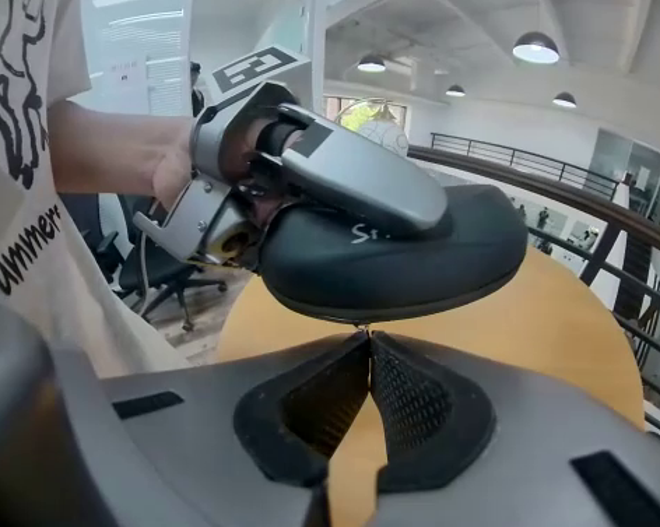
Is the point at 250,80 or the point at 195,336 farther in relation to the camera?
the point at 195,336

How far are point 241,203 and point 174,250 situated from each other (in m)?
0.055

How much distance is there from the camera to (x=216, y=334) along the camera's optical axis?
1.268 meters

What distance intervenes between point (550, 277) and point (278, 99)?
785mm

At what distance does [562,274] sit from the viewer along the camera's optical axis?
17.30 inches

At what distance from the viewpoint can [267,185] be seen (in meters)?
0.132

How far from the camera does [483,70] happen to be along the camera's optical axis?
2788 millimetres

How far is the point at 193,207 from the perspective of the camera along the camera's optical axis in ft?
0.411

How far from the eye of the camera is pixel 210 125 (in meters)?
0.109

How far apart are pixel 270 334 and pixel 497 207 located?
1.297 ft

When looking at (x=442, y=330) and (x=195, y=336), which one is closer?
(x=442, y=330)

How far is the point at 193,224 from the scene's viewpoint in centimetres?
12.6

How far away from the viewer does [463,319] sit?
1.285ft

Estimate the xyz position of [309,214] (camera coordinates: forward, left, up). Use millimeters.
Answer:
(119, 12, 28)

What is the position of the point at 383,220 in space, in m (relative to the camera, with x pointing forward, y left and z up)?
(0.099, -0.026, 0.021)

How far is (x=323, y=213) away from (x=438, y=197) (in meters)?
0.062

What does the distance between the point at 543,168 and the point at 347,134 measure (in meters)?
6.314

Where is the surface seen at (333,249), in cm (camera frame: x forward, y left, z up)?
(10.9, -0.2, 0.7)

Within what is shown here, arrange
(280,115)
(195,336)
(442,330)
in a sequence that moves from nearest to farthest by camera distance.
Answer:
(280,115) → (442,330) → (195,336)

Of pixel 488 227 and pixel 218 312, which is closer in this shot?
pixel 488 227

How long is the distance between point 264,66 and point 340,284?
15.7 cm

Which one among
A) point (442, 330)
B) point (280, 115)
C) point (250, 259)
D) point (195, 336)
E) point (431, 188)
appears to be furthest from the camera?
point (195, 336)

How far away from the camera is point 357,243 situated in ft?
0.349
